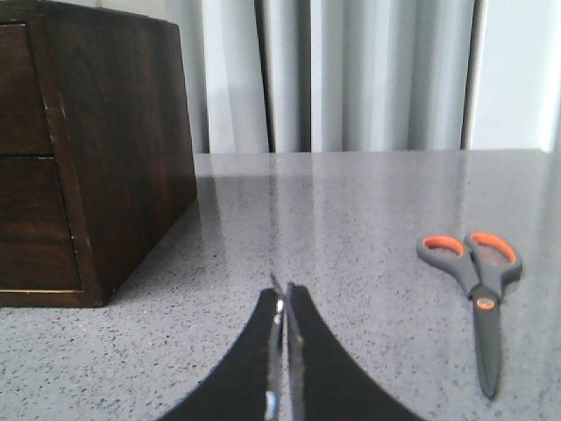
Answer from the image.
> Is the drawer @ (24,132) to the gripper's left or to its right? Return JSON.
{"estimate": "left"}
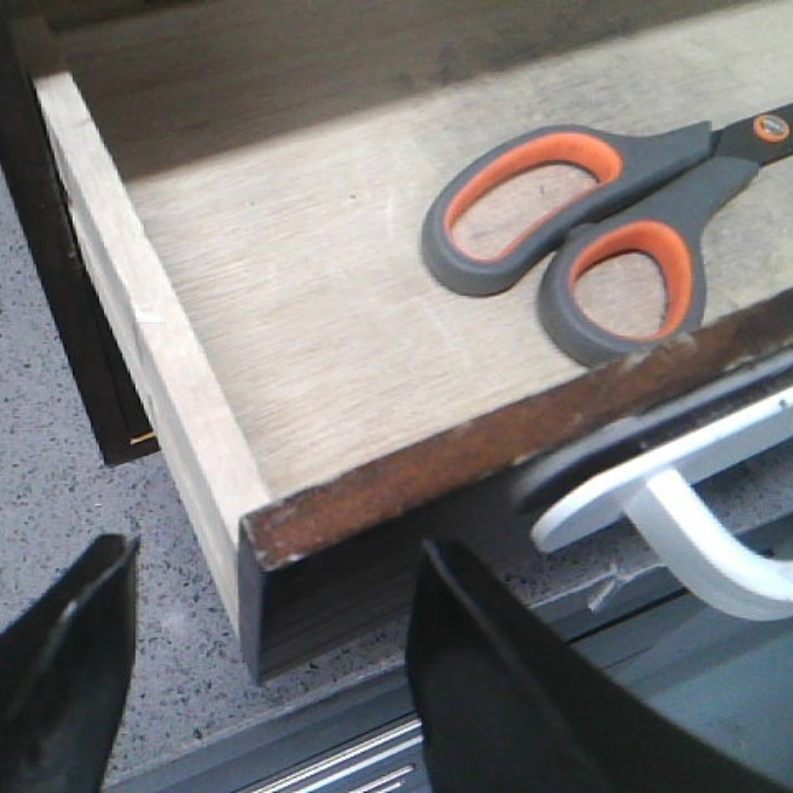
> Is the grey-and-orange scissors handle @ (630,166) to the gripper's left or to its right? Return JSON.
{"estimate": "right"}
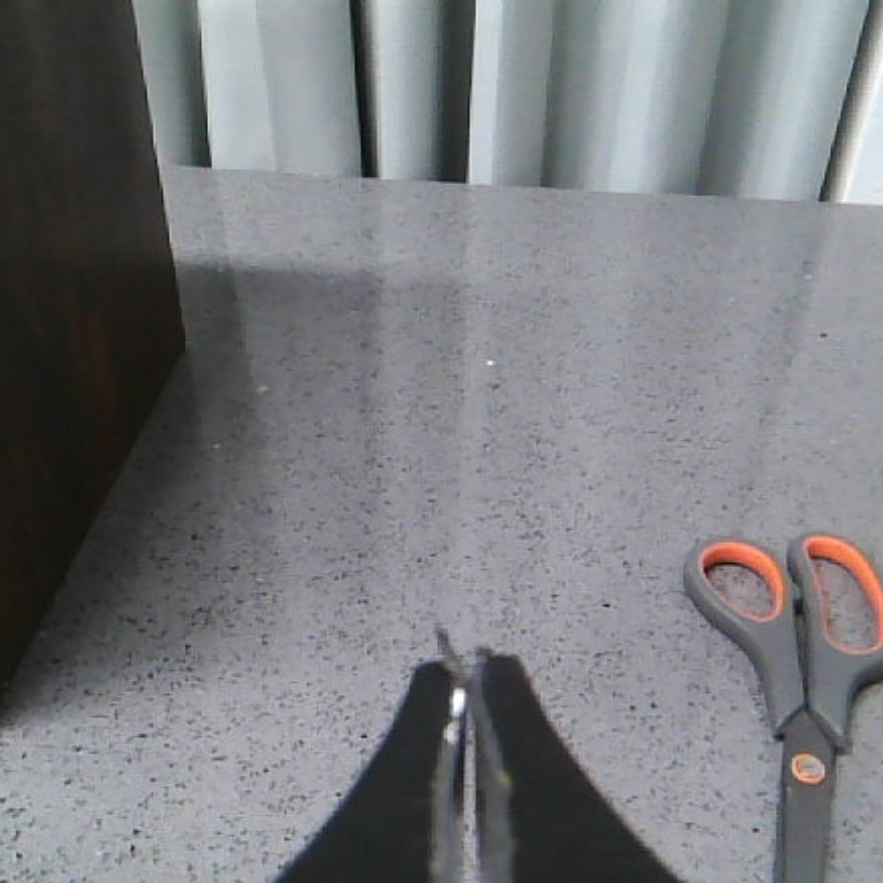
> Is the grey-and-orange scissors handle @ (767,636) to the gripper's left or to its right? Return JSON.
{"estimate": "right"}
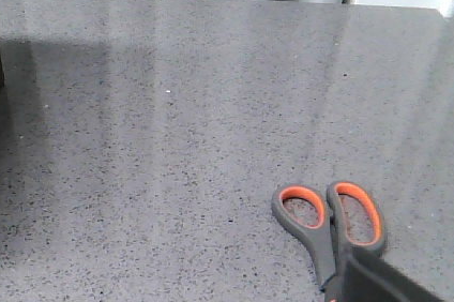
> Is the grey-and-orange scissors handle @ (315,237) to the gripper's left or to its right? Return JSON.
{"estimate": "right"}
